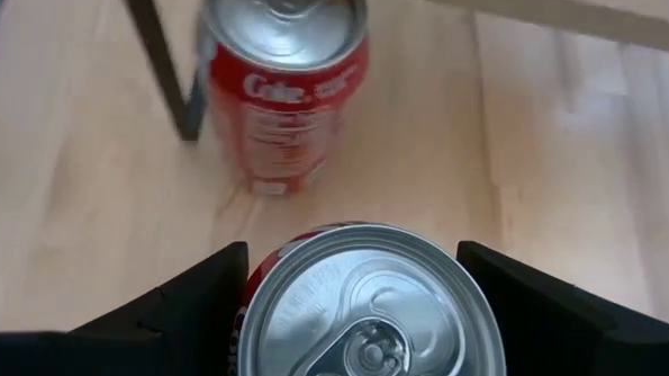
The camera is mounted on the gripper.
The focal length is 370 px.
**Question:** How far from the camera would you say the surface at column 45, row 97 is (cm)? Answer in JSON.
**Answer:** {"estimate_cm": 21.3}

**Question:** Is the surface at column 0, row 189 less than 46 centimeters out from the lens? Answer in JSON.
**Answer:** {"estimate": true}

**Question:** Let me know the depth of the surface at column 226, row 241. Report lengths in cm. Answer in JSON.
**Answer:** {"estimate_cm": 20.9}

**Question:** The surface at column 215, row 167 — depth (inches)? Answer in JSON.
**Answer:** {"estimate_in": 8.7}

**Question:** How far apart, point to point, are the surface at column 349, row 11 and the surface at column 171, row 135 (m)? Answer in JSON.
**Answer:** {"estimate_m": 0.148}

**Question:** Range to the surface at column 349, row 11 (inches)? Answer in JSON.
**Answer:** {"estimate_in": 4.8}

